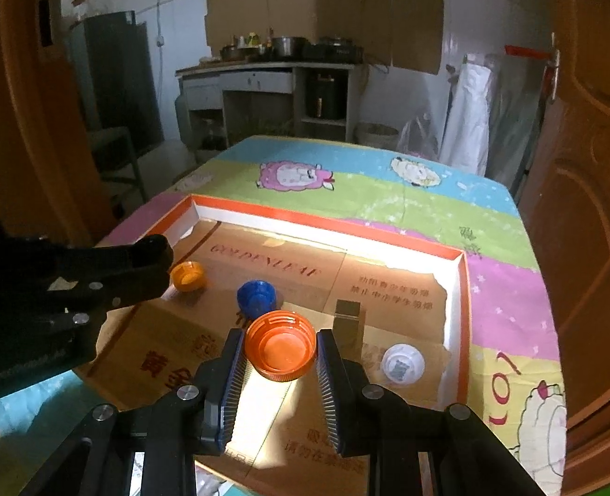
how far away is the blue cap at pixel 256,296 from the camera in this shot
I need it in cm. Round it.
22 centimeters.
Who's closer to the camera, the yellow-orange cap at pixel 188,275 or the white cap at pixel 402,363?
The white cap.
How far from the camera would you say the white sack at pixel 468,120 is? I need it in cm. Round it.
108 centimeters.
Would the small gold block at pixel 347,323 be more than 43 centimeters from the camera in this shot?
No.
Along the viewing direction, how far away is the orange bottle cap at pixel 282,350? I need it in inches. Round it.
5 inches.
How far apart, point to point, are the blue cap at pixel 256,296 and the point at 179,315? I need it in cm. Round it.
7 centimeters.
